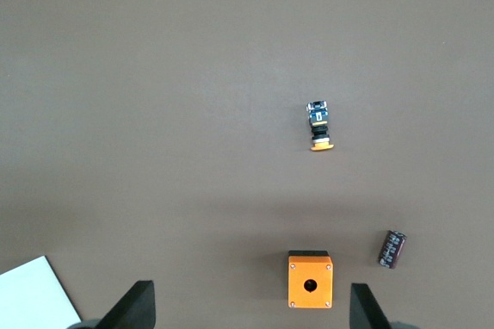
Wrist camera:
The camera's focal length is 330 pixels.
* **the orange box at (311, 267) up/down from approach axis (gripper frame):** Down by 14 cm.
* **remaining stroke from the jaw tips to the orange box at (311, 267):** 37 cm.
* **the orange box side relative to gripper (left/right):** Right.
